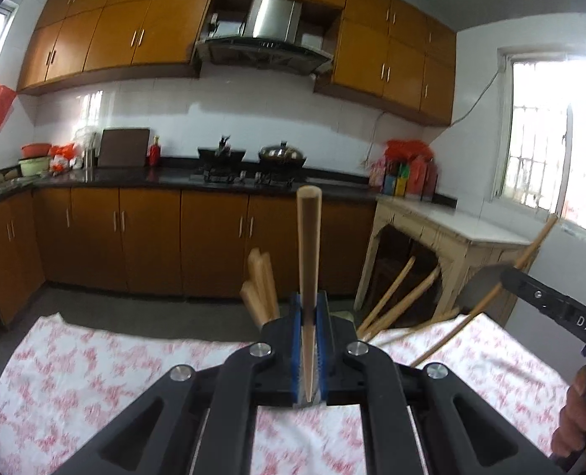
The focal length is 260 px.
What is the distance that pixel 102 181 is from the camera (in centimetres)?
114.5

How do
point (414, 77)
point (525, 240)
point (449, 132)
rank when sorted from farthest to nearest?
point (449, 132)
point (414, 77)
point (525, 240)

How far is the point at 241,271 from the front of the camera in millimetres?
1537

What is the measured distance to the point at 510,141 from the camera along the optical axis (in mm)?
1295

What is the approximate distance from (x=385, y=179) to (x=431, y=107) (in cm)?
74.1

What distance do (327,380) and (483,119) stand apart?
2156 millimetres

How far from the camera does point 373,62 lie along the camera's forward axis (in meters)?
1.424

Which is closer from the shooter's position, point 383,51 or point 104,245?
point 104,245

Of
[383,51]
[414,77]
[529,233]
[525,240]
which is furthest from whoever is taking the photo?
[414,77]

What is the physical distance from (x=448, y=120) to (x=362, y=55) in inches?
36.29

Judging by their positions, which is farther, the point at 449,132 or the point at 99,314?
the point at 449,132

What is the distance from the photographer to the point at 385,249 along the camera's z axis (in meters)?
1.635

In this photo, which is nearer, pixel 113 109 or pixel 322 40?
pixel 113 109

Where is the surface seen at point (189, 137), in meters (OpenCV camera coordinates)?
(-0.765, -0.731, 1.678)

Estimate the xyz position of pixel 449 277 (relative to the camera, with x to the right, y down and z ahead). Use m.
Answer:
(0.644, 0.168, 0.914)

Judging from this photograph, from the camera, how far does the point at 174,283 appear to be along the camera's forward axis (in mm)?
1457

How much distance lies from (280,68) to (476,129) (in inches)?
61.50

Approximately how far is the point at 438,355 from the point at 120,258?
161.9 cm

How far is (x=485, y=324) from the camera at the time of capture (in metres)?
0.593

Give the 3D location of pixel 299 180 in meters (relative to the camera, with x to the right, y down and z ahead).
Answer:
(0.041, -0.398, 1.770)

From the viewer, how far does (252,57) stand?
137.6cm

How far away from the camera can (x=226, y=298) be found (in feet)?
5.282

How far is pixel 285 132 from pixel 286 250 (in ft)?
3.029
